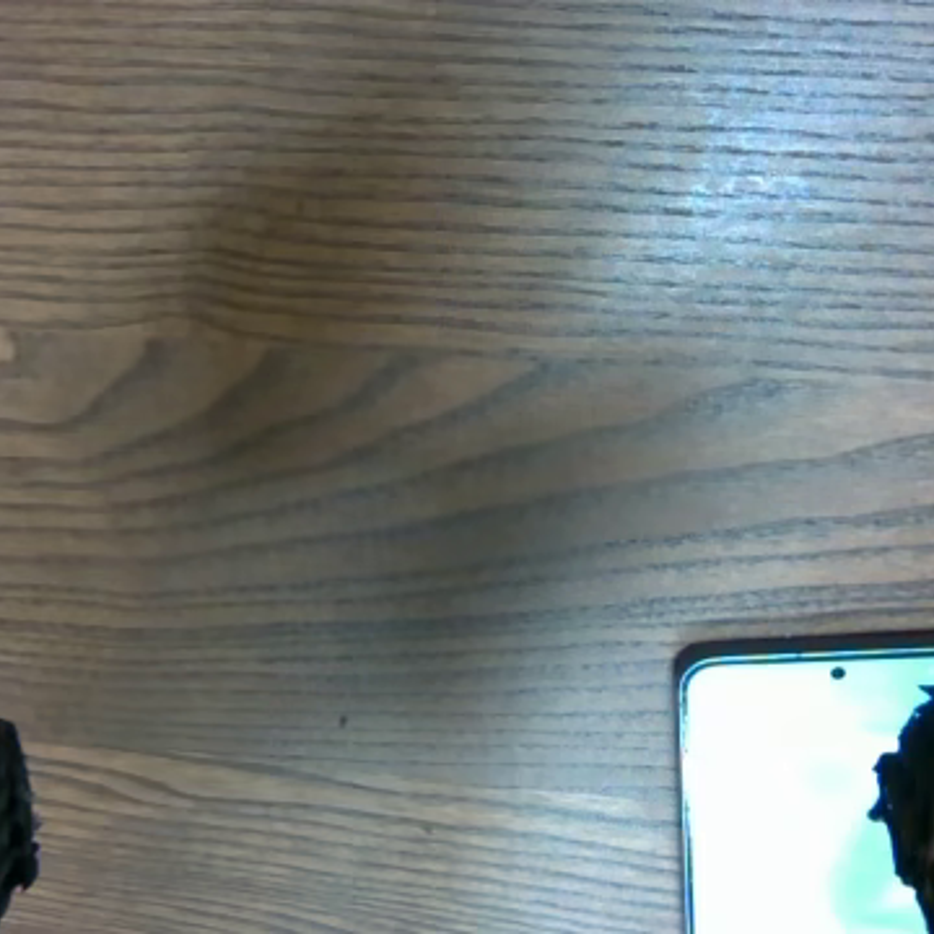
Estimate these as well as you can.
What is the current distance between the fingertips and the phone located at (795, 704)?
It's 15.1 centimetres.
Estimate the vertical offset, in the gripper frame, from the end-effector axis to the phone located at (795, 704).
Move 7.5 centimetres down.
